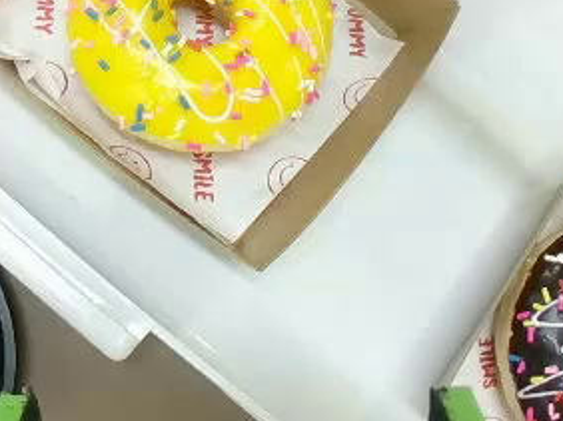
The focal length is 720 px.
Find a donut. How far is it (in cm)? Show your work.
Pixel: (176, 92)
Edges: (68, 24), (332, 24)
Span in the image = 332 − 68 = 264 px
Real span ≈ 9.0 cm
Depth = focal length × real span / span in the image = 720 × 9.0 / 264 = 24.5 cm
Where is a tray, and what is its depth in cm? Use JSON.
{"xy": [332, 342], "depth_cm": 25.0}
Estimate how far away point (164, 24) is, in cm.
23.1
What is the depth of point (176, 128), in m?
0.23
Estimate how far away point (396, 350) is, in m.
0.25
